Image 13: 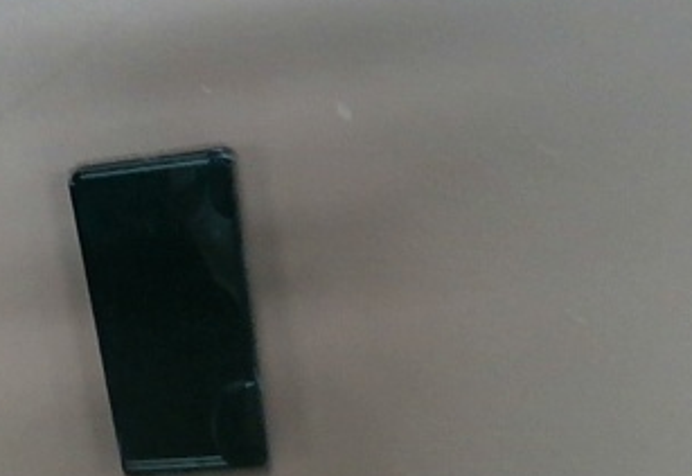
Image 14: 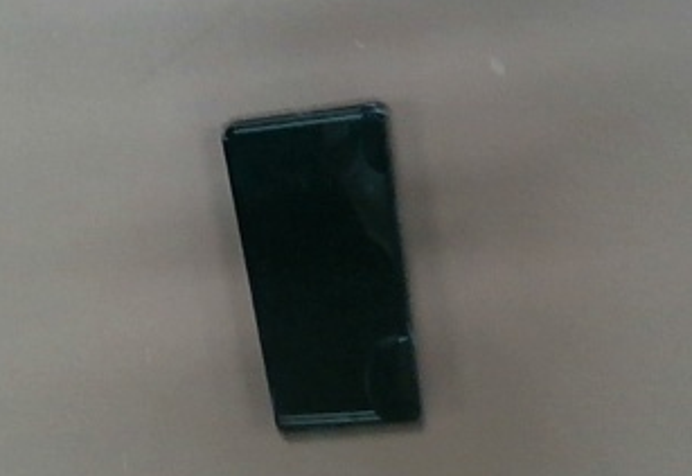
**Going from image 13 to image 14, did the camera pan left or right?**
Left.

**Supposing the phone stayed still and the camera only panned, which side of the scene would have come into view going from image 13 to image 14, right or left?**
Left.

